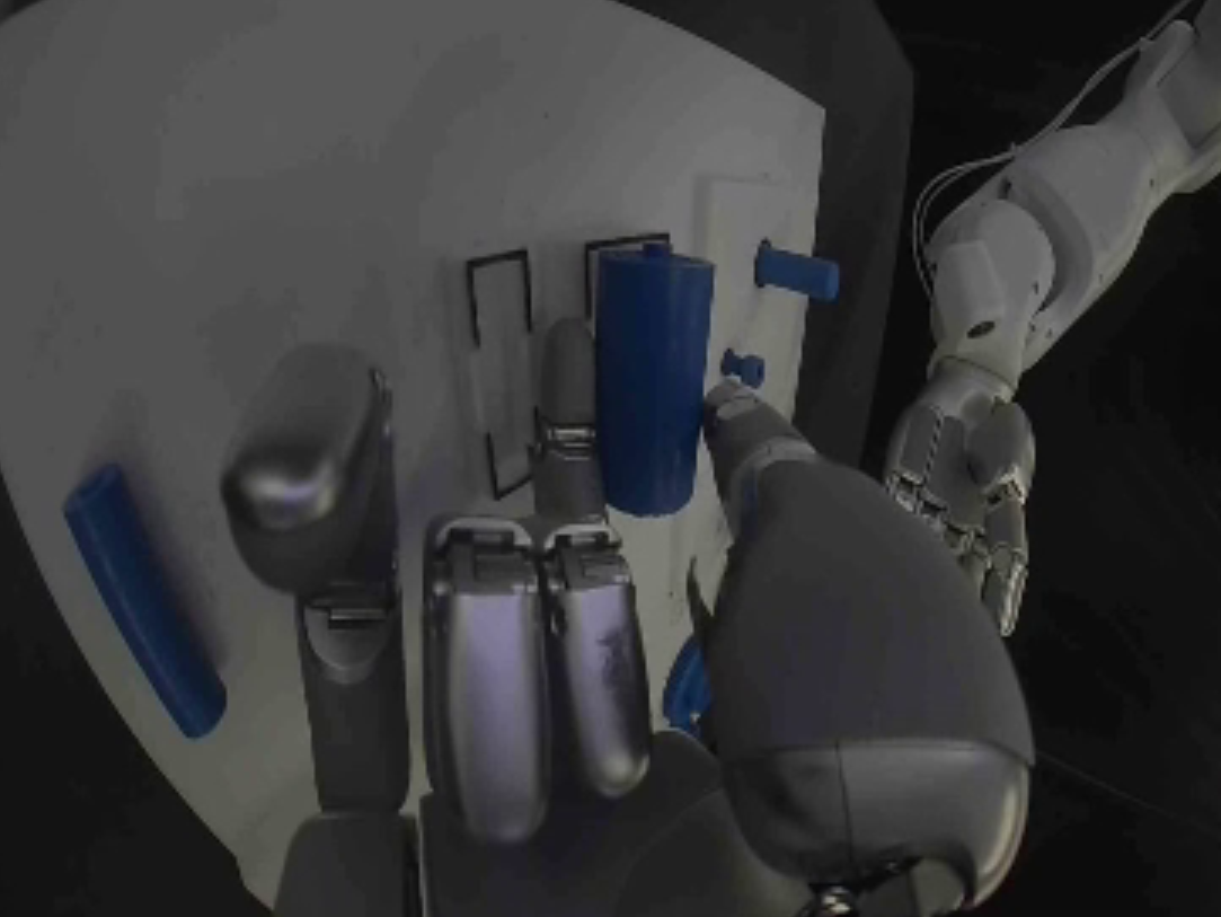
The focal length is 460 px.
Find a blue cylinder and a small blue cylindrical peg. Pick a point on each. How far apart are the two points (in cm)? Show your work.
Blue cylinder: pixel (654, 306), depth ≈ 11.4 cm
Small blue cylindrical peg: pixel (799, 272), depth ≈ 21.2 cm
Gap in the image plane ≈ 8.7 cm
Depth gap = 21.2 − 11.4 = 9.8 cm
Total distance = √(gap in the image plane² + depth gap²) = √(8.7² + 9.8²) = 13.1 cm
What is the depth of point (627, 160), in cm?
14.9
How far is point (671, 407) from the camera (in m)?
0.12
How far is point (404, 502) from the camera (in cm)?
11.8
